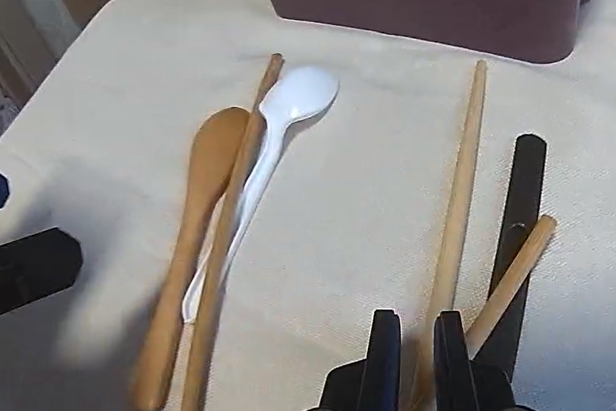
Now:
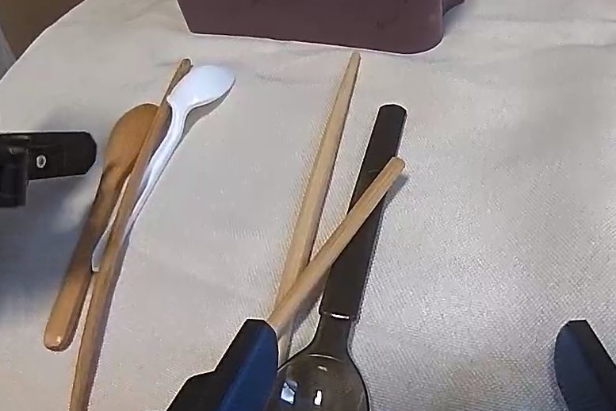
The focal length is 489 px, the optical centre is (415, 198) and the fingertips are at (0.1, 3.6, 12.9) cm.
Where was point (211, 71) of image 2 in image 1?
[310, 75]
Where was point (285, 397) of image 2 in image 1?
out of view
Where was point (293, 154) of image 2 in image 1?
[417, 191]
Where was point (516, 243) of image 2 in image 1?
out of view
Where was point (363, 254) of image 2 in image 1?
[513, 331]
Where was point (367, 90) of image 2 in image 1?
[497, 110]
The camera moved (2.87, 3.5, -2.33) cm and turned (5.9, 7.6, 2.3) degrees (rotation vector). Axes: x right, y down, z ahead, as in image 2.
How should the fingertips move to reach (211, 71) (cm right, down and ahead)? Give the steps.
In image 1: (310, 75)
Lens distortion: too large to triangulate
Depth by eye: about 23.5 cm
Right of the camera: about -10.7 cm
Down from the camera: about -6.7 cm
Offset = (right, down, depth) - fingertips = (-10.7, -6.7, 23.5) - (0.1, 3.6, 12.9) = (-10.8, -10.3, 10.6) cm
Between the fingers? no
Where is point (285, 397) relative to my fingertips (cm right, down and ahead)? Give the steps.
In image 1: out of view, so can't triangulate
Depth by eye: about 12.3 cm
Right of the camera: about -3.5 cm
Down from the camera: about 5.5 cm
Offset = (right, down, depth) - fingertips = (-3.5, 5.5, 12.3) - (0.1, 3.6, 12.9) = (-3.6, 1.9, -0.6) cm
Between the fingers? maybe
